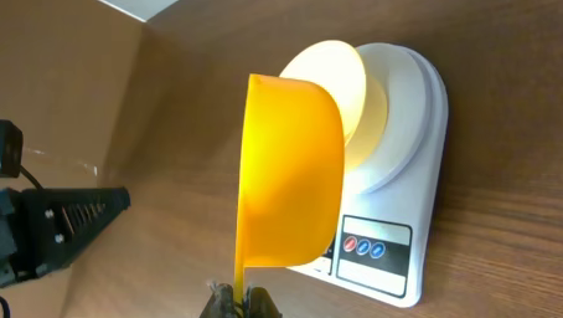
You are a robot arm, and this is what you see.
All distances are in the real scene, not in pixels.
From the point at (x=86, y=153) to the point at (x=144, y=63) it is 10.5in.
The z-distance from the camera to the point at (x=293, y=126) is 4.1in.
The camera is separated from the point at (x=234, y=112) by 23.4in.
From the camera's viewpoint, the closer of the point at (x=86, y=153) and the point at (x=432, y=256) is the point at (x=432, y=256).
Of the point at (x=144, y=63) and the point at (x=194, y=257), nearest the camera position is the point at (x=194, y=257).
